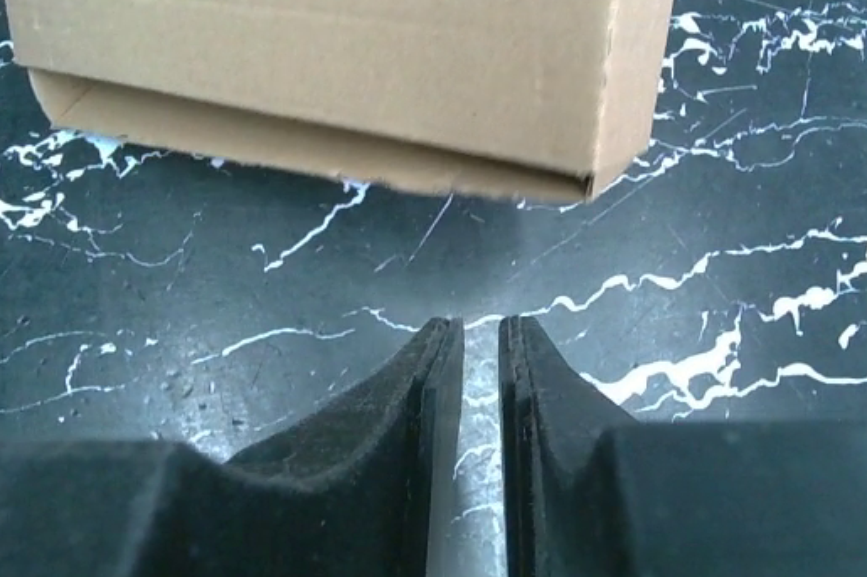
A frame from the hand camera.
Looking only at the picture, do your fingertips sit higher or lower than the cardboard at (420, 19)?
lower
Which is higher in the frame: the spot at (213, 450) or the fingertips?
the fingertips
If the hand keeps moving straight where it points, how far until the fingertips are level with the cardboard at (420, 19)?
4.8 centimeters
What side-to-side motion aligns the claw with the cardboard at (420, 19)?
1.1 centimeters left
